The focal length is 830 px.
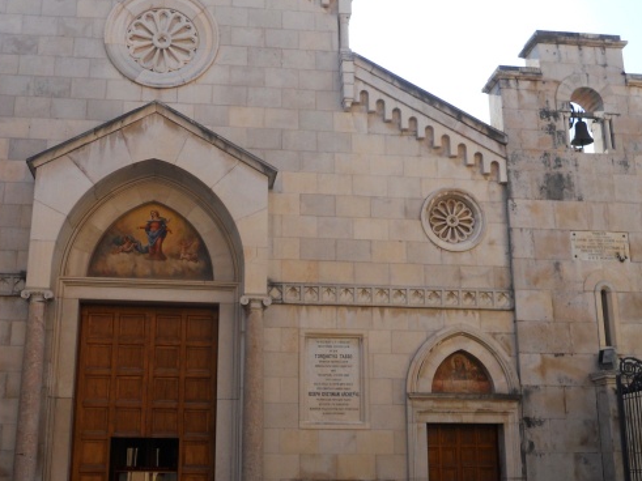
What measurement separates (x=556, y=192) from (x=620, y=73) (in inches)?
134

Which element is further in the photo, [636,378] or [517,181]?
[517,181]

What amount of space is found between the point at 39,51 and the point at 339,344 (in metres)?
8.98

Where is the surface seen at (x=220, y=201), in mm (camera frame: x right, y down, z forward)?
(-2027, -776, 16653)

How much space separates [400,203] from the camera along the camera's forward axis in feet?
58.9

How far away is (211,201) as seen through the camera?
675 inches

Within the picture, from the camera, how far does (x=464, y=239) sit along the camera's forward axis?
1807 cm

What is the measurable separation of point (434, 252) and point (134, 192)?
6482 millimetres

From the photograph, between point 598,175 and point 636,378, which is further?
point 598,175

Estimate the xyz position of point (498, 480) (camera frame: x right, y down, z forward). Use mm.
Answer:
(3592, 4862, 17050)

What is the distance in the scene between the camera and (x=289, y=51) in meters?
18.5

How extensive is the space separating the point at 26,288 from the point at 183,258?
3.28 meters

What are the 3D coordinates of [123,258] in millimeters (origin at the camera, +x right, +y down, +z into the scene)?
(-4121, 368, 17163)

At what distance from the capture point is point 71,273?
16.8 m

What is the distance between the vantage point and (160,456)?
1712 centimetres

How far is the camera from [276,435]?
16.2 m

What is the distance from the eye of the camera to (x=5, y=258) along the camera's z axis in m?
16.4

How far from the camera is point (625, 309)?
1787 cm

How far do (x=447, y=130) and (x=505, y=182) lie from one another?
1686mm

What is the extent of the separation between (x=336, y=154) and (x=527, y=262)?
4647mm
